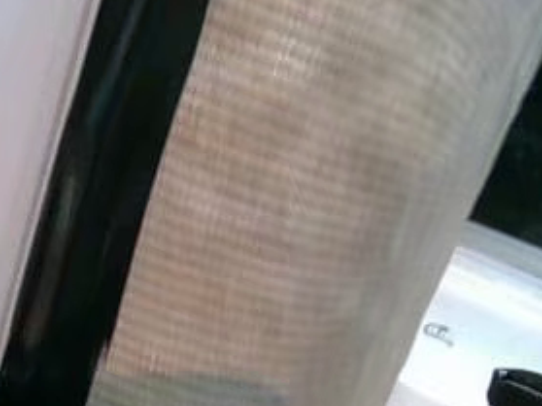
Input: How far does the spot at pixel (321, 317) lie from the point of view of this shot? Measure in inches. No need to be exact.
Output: 4 inches
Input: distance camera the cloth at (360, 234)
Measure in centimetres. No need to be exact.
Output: 10 centimetres
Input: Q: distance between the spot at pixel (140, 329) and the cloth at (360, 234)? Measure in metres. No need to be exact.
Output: 0.03 metres
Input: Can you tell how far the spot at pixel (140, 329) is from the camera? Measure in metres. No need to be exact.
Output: 0.09 metres
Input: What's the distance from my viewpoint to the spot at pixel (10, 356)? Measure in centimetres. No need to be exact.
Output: 9 centimetres
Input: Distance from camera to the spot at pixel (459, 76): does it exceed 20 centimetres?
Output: No
